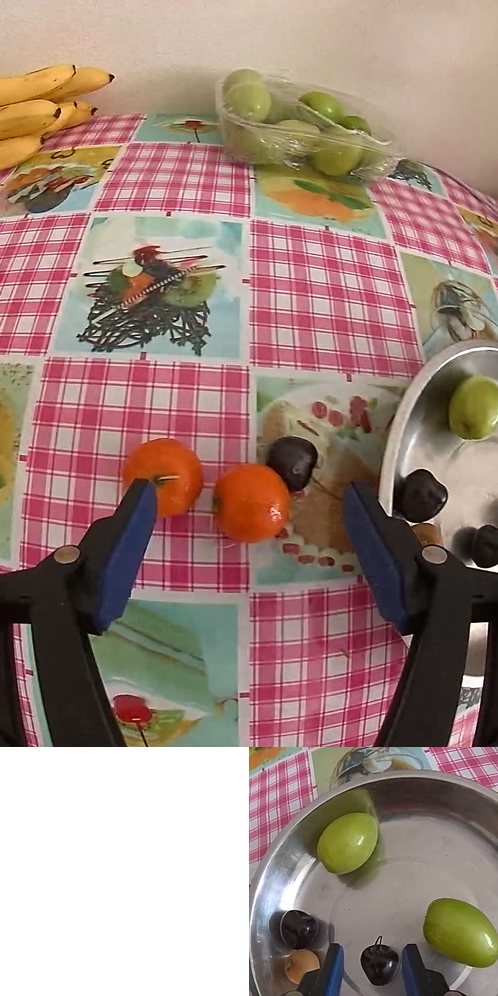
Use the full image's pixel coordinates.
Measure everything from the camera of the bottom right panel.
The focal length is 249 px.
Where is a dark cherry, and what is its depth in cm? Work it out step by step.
Location: (379, 965)
Opposite edges: (366, 948), (393, 979)
Apparent size = sqrt((393 - 366)**2 + (979 - 948)**2) = 41 px
Real size ~ 2.7 cm
Depth = focal length * real size / apparent size = 249 * 2.7 / 41 = 16.4 cm
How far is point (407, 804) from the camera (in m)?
0.190
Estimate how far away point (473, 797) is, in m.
0.163
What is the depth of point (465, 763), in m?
0.204
